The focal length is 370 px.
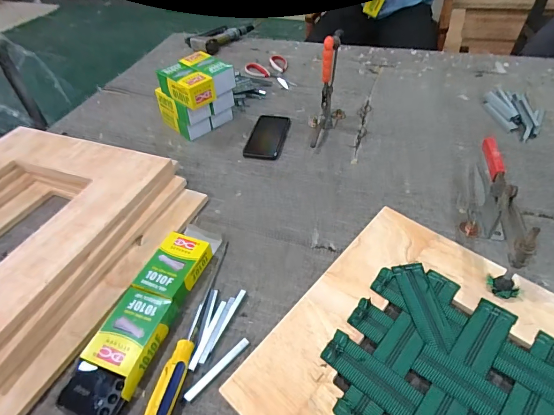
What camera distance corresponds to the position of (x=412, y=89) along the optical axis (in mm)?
969

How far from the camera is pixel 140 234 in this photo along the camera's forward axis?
24.71 inches

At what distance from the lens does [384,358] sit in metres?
0.47

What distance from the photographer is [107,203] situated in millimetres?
632

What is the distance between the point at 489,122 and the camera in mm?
833

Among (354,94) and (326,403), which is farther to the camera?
(354,94)

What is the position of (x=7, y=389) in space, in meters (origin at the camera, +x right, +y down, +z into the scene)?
(-0.341, 0.231, 0.462)

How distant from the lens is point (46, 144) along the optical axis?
0.75 m

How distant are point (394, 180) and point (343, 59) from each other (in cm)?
55.3

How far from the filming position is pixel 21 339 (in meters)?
0.48

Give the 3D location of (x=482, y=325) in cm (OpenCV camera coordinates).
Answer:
(27.4, 15.7, 48.6)

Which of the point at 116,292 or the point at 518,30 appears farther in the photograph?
the point at 518,30

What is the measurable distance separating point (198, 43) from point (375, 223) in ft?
2.92

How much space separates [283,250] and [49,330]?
356 millimetres

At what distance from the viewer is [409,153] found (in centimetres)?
77.4

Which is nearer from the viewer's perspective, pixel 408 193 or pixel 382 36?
pixel 408 193

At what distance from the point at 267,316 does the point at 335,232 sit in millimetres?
194

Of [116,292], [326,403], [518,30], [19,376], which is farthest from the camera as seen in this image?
[518,30]

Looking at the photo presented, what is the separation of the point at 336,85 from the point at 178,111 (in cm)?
43.9

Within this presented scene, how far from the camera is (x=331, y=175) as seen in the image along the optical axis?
734 millimetres

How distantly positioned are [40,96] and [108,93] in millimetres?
466

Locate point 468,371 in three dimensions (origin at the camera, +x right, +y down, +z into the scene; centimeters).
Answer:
(23.4, 20.1, 44.6)

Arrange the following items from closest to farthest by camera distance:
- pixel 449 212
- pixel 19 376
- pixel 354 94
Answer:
pixel 19 376, pixel 449 212, pixel 354 94
